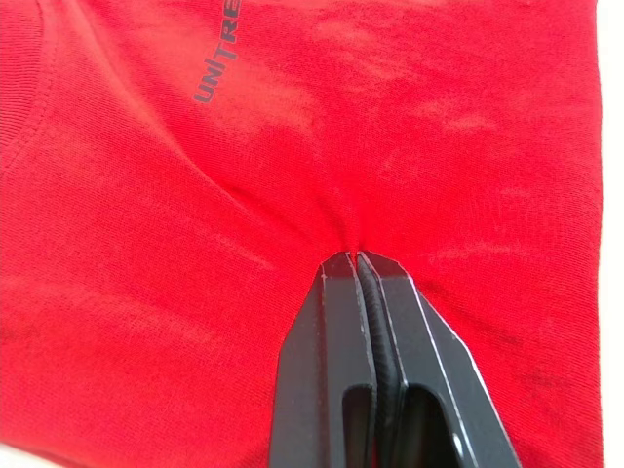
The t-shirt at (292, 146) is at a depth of 107 millimetres.
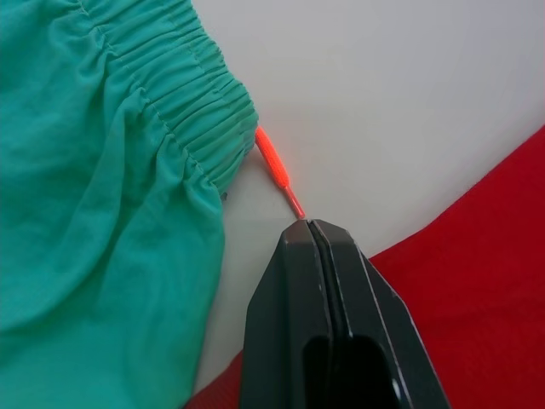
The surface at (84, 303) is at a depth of 96 millimetres.
